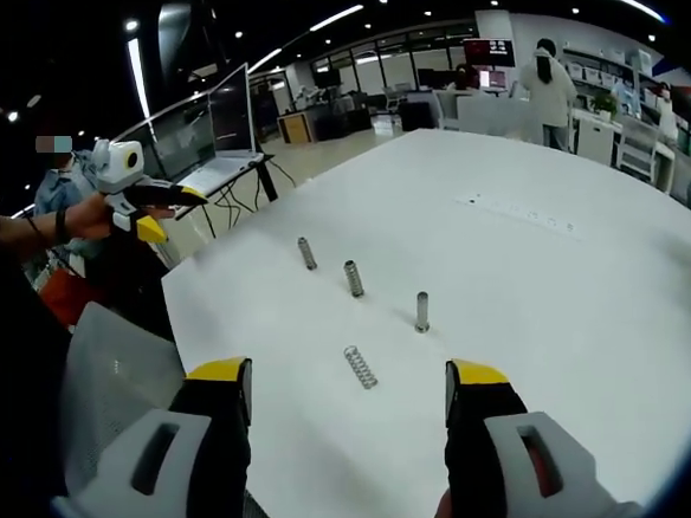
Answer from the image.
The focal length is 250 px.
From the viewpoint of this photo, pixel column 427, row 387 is 218 mm away.
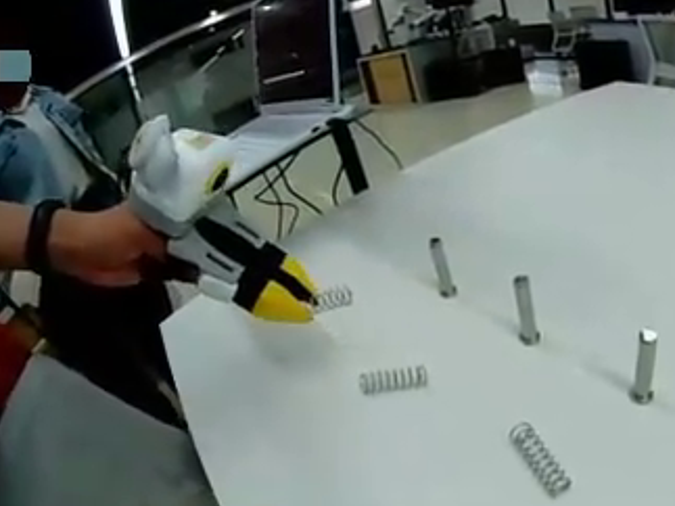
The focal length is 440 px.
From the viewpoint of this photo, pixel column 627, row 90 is 871 mm away.
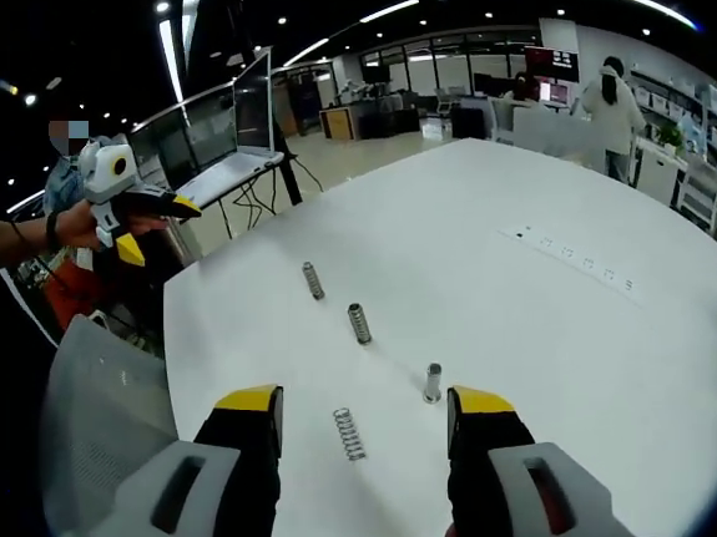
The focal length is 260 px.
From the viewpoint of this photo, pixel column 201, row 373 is 292 mm away.
